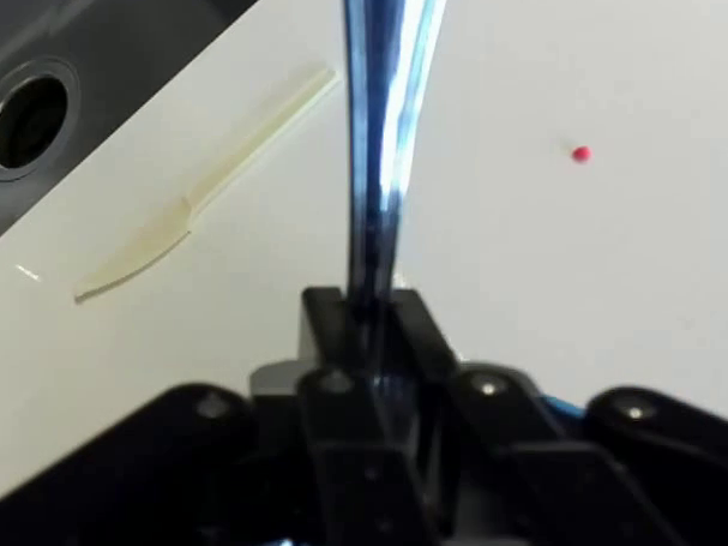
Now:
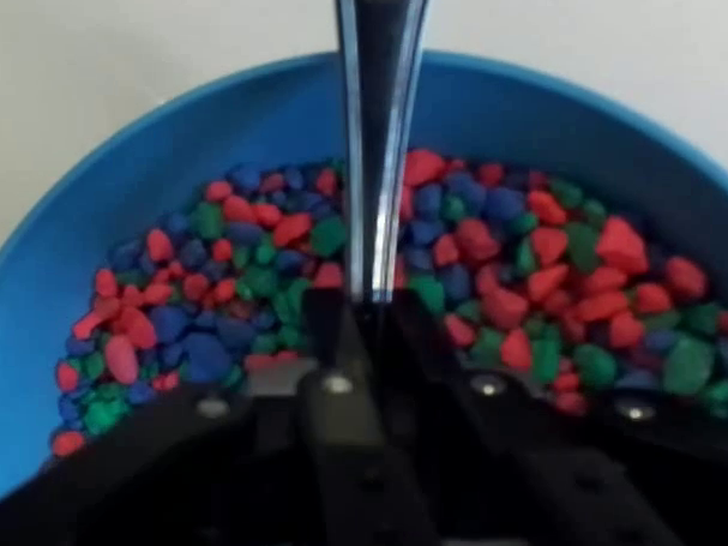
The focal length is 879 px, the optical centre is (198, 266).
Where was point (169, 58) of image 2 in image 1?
hidden
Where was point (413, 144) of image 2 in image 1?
hidden
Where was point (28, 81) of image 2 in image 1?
[239, 299]
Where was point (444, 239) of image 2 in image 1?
hidden
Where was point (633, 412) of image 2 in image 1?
on the gripper
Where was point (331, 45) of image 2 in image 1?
[485, 325]
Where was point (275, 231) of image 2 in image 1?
hidden
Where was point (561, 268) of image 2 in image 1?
out of view
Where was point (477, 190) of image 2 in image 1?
hidden
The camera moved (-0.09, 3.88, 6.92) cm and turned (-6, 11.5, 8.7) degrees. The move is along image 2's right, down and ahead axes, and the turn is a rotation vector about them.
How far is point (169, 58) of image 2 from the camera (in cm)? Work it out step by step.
In image 1: hidden, so can't triangulate
Estimated depth ≈ 26.1 cm
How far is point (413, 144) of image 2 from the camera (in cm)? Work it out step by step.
In image 1: hidden, so can't triangulate
Estimated depth ≈ 17.9 cm
